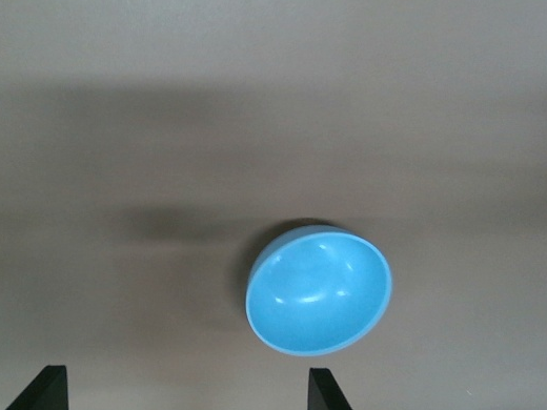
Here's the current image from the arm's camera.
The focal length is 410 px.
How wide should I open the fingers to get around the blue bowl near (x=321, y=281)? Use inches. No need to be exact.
~5 in
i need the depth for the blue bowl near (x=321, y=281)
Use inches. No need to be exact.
~16 in
